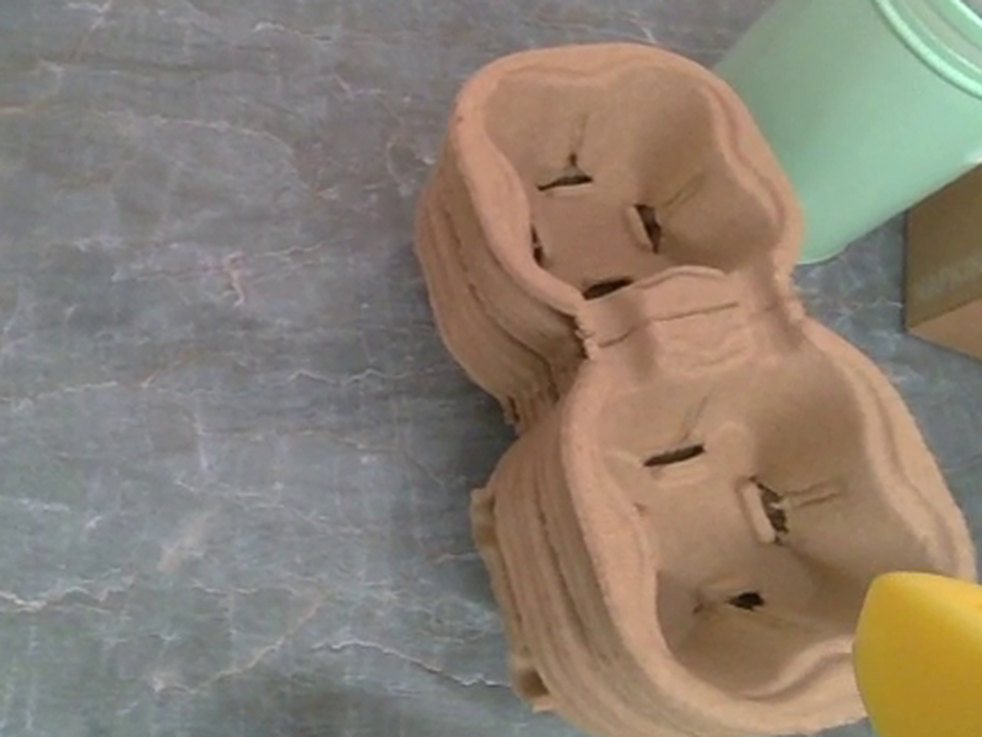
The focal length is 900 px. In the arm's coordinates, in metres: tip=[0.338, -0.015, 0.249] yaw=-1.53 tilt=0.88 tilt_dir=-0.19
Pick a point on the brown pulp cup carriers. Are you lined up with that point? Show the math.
Brown pulp cup carriers: pixel (662, 419)
Where the gripper would land if lowered vertically: (239, 643)
Error right in the image ≈ 0.113 m
Error up in the image ≈ 0.060 m
Image right, in the arm's axes = (cos(yaw), sin(yaw)) = (cos(-1.53), sin(-1.53)) = (0.041, -0.999)
Image up, in the arm's axes = (-sin(yaw), cos(yaw)) = (0.999, 0.041)
Move = error right * image right + error up * image up = 0.113 * (0.041, -0.999) + 0.060 * (0.999, 0.041) = (0.065, -0.110) m
Goal = tip + move = (0.338, -0.015) + (0.065, -0.110) = (0.403, -0.125) m
Length of the move = sqrt(0.065^2 + (-0.110)^2) = 0.128 m
Lined up (within 0.02 m)? 0.128 >= 0.02, so no
